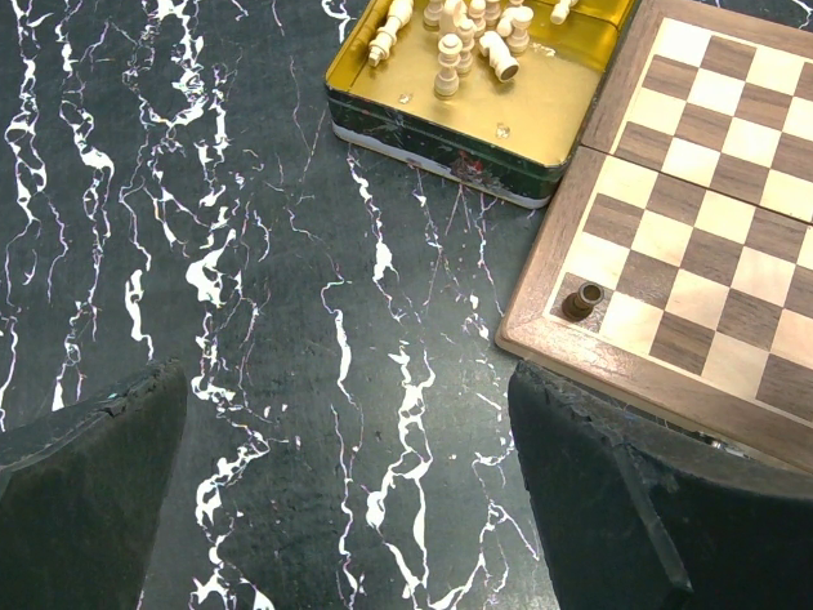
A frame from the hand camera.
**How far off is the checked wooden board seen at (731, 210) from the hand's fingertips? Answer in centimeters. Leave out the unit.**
31.9

